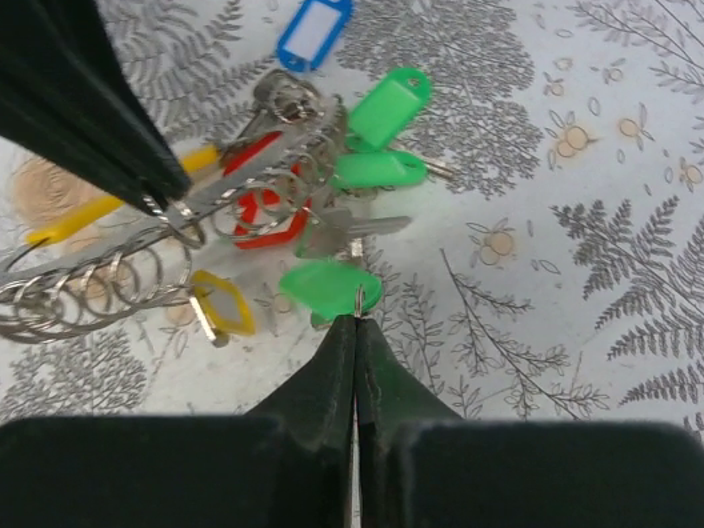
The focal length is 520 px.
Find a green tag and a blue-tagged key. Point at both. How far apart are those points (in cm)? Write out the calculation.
Green tag: at (391, 106), depth ≈ 22.7 cm
Blue-tagged key: at (308, 39), depth ≈ 23.6 cm
Offset across the image ≈ 5.0 cm
Depth offset = 23.6 - 22.7 = 0.9 cm
Total distance = √(offset across the image² + depth offset²) = √(5.0² + 0.9²) = 5.1 cm
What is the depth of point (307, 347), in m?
0.209
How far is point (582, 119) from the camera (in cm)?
23.0
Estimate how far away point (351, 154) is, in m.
0.217
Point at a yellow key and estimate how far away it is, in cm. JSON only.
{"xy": [75, 220], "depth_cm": 21.1}
